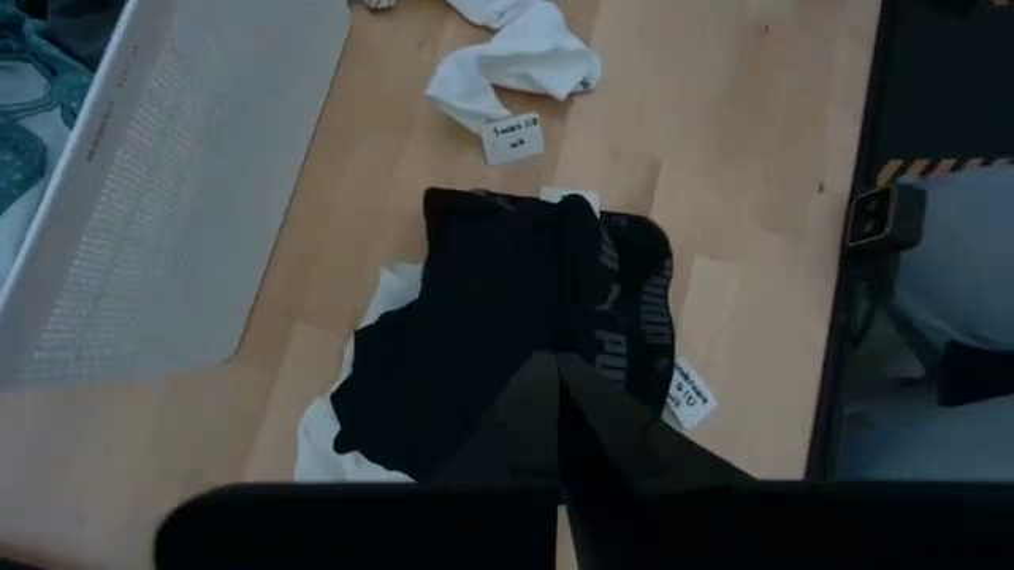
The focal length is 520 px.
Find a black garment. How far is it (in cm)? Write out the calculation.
Location: (547, 277)
Edge pixels: (359, 330), (672, 348)
Size in pixels = sqrt((672 - 359)^2 + (348 - 330)^2) = 314 px
Physical size ≈ 23.4 cm
Depth = focal length * physical size / size in pixels = 520 * 23.4 / 314 = 38.8 cm
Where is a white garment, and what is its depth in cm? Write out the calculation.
Location: (533, 60)
Edge pixels: (451, 116), (575, 37)
Size in pixels = sqrt((575 - 451)^2 + (116 - 37)^2) = 147 px
Physical size ≈ 12.2 cm
Depth = focal length * physical size / size in pixels = 520 * 12.2 / 147 = 43.2 cm
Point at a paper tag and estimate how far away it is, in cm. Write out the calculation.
Location: (512, 135)
Edge pixels: (483, 147), (543, 132)
Size in pixels = sqrt((543 - 483)^2 + (147 - 132)^2) = 62 px
Physical size ≈ 5.1 cm
Depth = focal length * physical size / size in pixels = 520 * 5.1 / 62 = 42.8 cm
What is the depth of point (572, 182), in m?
0.43
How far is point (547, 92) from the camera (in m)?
0.43
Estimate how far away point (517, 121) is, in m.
0.42
